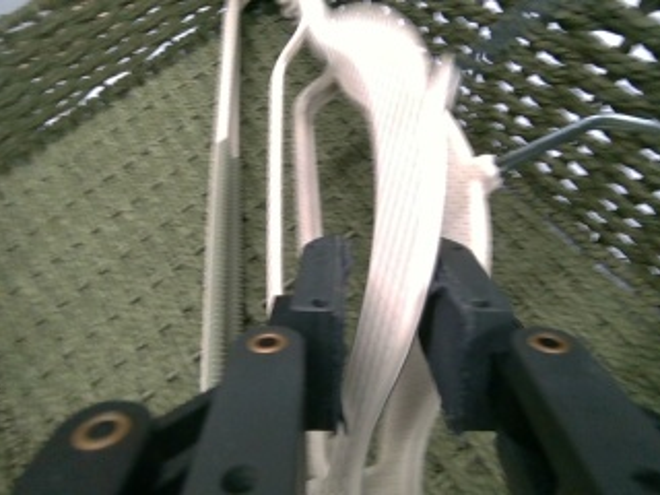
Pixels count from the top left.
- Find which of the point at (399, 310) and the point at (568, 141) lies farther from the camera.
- the point at (568, 141)
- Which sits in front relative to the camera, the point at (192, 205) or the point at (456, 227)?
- the point at (456, 227)
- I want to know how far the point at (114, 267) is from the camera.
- roughly 22.9 cm
